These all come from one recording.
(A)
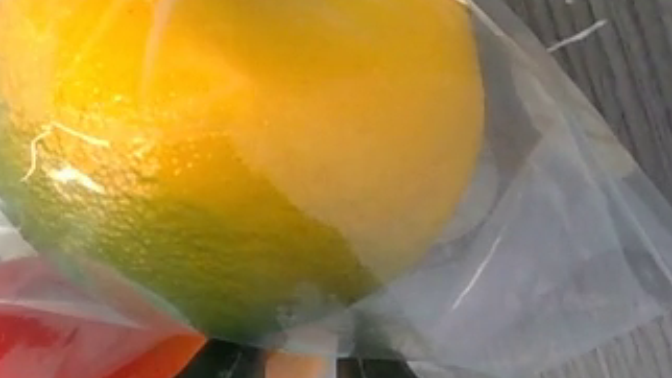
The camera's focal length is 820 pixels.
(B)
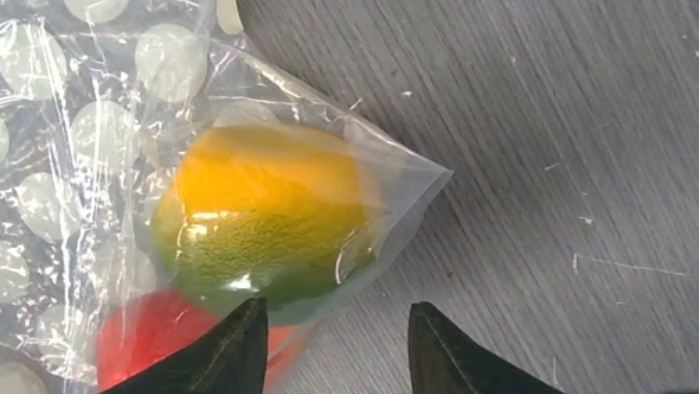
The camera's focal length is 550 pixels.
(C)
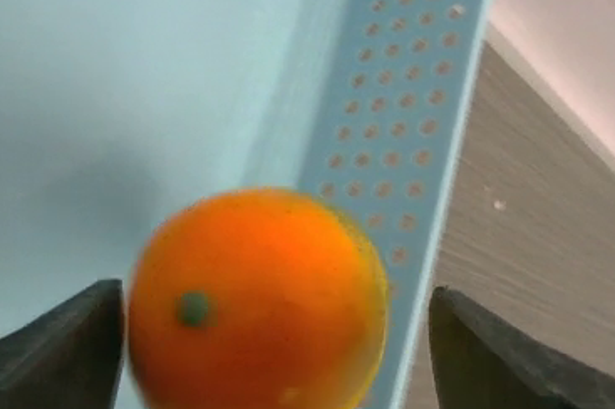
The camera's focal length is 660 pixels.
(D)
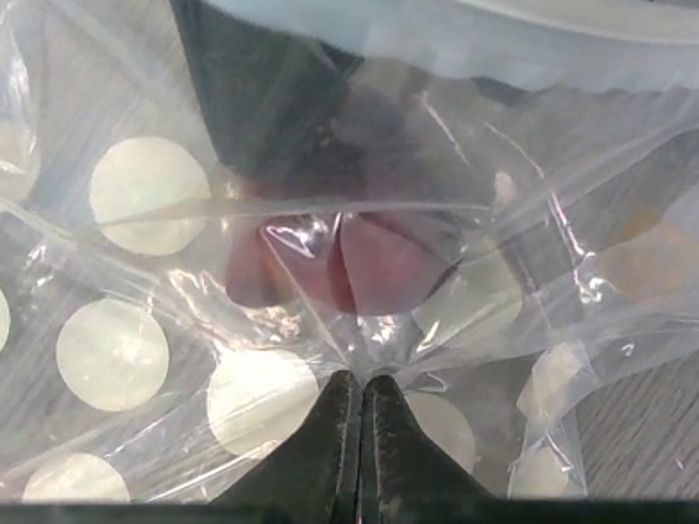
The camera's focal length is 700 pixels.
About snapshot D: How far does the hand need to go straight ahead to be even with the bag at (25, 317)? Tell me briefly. About 0.032 m.
